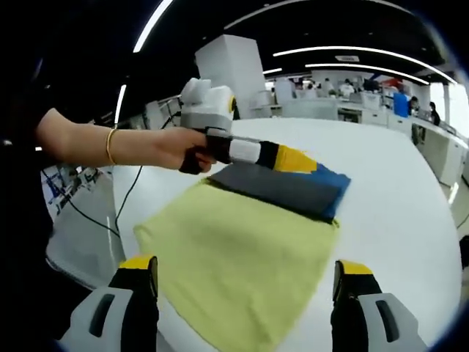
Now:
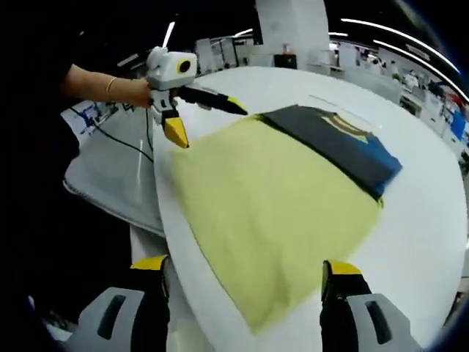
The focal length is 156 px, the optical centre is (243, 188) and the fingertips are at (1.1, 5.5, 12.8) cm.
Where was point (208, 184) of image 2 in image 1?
[170, 253]
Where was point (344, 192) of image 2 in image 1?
[297, 229]
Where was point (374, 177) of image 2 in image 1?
[323, 202]
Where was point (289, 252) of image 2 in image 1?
[258, 299]
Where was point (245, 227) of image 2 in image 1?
[212, 287]
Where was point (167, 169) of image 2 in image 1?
[133, 243]
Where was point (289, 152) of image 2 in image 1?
[237, 208]
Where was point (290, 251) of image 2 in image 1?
[258, 298]
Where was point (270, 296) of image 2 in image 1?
[252, 339]
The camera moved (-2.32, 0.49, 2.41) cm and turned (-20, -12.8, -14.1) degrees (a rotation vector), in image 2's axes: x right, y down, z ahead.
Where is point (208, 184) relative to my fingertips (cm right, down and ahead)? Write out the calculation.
Same point in image 1: (170, 253)
Lens distortion: too large to triangulate
Depth ≈ 24.5 cm
Right of the camera = (x - centre x) · depth / focal length = (208 - 243) · 24.5 / 156 = -5.5 cm
Down from the camera = (y - centre y) · depth / focal length = (184 - 188) · 24.5 / 156 = -0.6 cm
Offset = (right, down, depth) - fingertips = (-5.5, -0.6, 24.5) - (1.1, 5.5, 12.8) = (-6.6, -6.1, 11.7) cm
Between the fingers? no
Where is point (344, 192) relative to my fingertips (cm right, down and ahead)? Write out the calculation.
Same point in image 1: (297, 229)
Lens distortion: too large to triangulate
Depth ≈ 19.3 cm
Right of the camera ≈ 14.8 cm
Down from the camera ≈ 0.5 cm
Offset = (right, down, depth) - fingertips = (14.8, 0.5, 19.3) - (1.1, 5.5, 12.8) = (13.7, -5.0, 6.5) cm
Between the fingers? no
